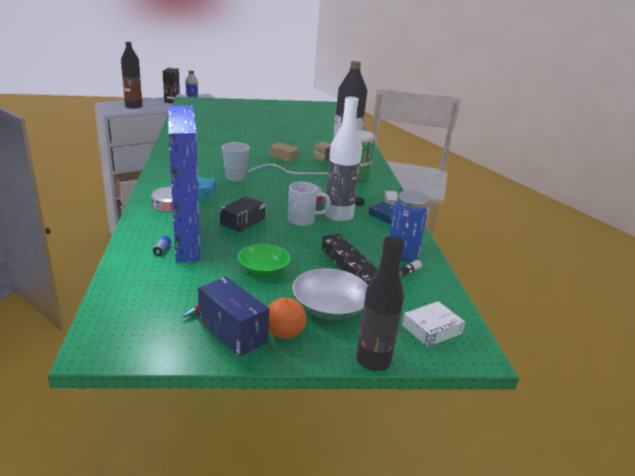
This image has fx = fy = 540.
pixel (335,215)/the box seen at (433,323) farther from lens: Pixel (335,215)
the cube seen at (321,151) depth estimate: 1.72 m
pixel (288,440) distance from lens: 1.85 m
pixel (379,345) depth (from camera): 0.87 m
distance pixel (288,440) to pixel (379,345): 1.12 m
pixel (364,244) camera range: 1.27 m
